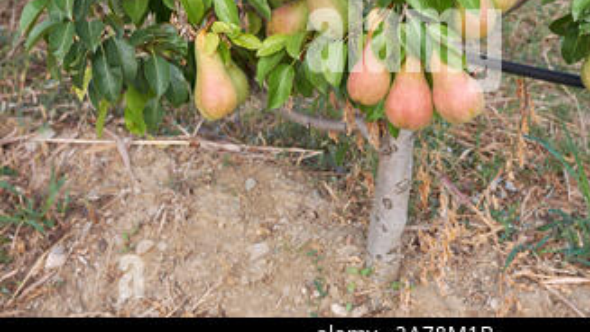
Question: What is the distance between the camera and the surface at (278, 202)? No need to be exact. Tell me briefly.
Answer: 2.1 meters.

Question: distance from camera to the red-blushed pear at (212, 82)? No need to be exact. Tell me briefly.
Answer: Looks like 1.5 meters.

Question: The surface at (390, 177) is how far from the camera? No need to be exact. Answer in a sentence.
Answer: Its depth is about 1.8 meters.

Question: Estimate how far the surface at (278, 202) lies from the red-blushed pear at (212, 82) in the physical scene. No need to be exact. Tell me briefly.
Answer: Around 0.7 meters.

Question: Can you tell how far the surface at (163, 267) is from the camera? No need to be exact. Answer in a sentence.
Answer: The depth is 2.0 meters.

